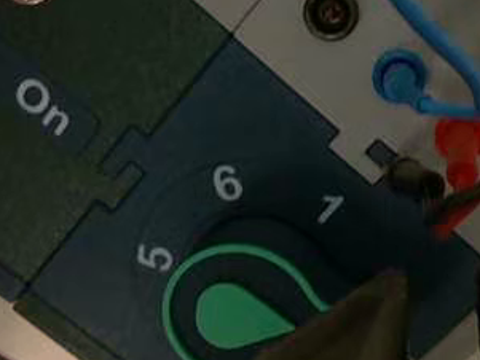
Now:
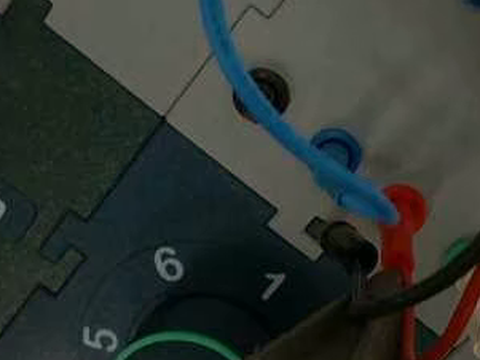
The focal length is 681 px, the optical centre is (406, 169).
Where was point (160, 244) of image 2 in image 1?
[220, 163]
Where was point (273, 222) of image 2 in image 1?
[334, 143]
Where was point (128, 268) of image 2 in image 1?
[186, 186]
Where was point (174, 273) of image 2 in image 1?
[232, 192]
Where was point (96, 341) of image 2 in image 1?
[151, 260]
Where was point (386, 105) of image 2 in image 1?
[455, 28]
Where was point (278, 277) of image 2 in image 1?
[335, 200]
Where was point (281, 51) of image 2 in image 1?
out of view
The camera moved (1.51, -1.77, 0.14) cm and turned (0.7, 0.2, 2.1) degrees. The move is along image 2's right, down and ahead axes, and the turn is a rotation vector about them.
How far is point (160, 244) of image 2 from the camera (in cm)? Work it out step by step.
Match in image 1: (220, 163)
Lens distortion: small
Corrected for the turn = (220, 163) rotated by (-0.7, -0.2, -2.1) degrees = (217, 178)
Parallax in y = 178 - 244 = -66 px
Pixels from centre = 178 - 169 = 9 px
Depth = (focal length × move down - pixels from centre × move ahead) / parallax = (681 × (-1.77) - 9 × 0.14) / (-66) = (-1205.37 - 1.26) / (-66) = -1206.63 / (-66) = 18.3 cm
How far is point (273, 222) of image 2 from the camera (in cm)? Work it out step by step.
Match in image 1: (334, 143)
Lens distortion: small
Corrected for the turn = (334, 143) rotated by (-0.7, -0.2, -2.1) degrees = (331, 154)
Parallax in y = 154 - 222 = -68 px
Pixels from centre = 154 - 169 = -15 px
Depth = (focal length × move down - pixels from centre × move ahead) / parallax = (681 × (-1.77) - (-15) × 0.14) / (-68) = (-1205.37 - (-2.1)) / (-68) = -1203.27 / (-68) = 17.7 cm
